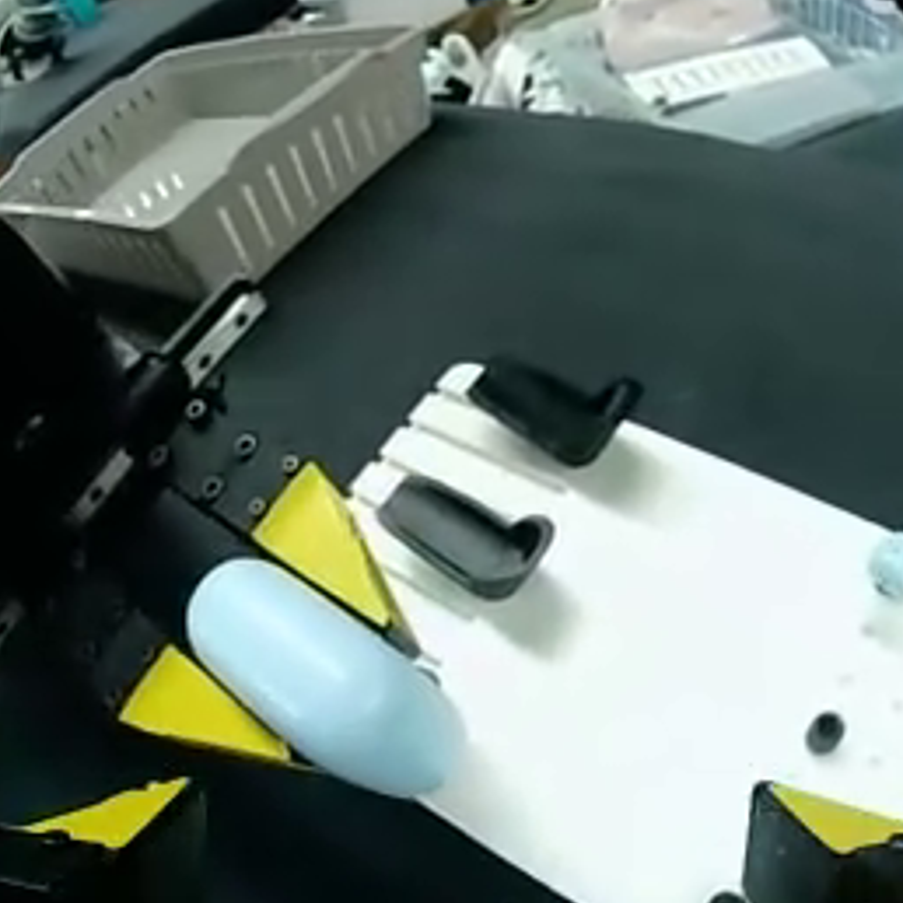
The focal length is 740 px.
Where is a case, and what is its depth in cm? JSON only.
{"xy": [330, 673], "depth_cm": 11.1}
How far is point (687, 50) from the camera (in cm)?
72.4
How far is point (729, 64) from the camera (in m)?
0.643
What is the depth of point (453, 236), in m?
0.394
